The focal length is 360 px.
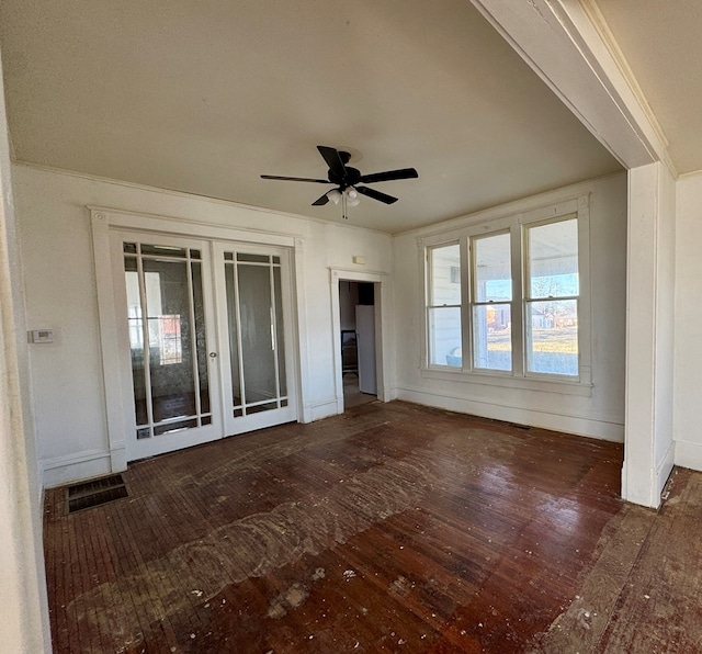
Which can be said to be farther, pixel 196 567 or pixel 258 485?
pixel 258 485

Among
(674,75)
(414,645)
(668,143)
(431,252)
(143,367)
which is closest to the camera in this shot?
(414,645)

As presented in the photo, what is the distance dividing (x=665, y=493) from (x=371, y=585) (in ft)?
8.21

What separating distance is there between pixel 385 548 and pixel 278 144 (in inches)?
120

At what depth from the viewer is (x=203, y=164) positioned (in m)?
3.23

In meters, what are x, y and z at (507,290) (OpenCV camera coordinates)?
(2.03, -0.48, 4.65)

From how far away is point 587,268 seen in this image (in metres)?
3.93

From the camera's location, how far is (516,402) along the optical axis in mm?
4582

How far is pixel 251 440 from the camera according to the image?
13.9 feet

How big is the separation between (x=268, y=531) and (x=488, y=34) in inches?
126

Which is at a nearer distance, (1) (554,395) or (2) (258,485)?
(2) (258,485)

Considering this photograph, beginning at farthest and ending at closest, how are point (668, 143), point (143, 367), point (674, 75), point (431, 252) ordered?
point (431, 252)
point (143, 367)
point (668, 143)
point (674, 75)

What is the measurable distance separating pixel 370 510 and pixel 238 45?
3.05 m

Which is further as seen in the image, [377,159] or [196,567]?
[377,159]

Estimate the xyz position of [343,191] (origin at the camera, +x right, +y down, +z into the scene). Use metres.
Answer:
(-0.06, -1.19, 3.14)

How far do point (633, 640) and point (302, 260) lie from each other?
4454 millimetres

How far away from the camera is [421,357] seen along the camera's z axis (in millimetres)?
5668

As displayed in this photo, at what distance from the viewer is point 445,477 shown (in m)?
3.16

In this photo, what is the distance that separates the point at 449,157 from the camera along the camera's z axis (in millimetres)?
3160

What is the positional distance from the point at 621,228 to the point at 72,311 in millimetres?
5410

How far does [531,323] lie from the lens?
4.46m

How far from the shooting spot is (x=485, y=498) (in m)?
2.80

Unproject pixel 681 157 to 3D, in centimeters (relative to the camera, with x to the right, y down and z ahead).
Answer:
(265, -136, 287)
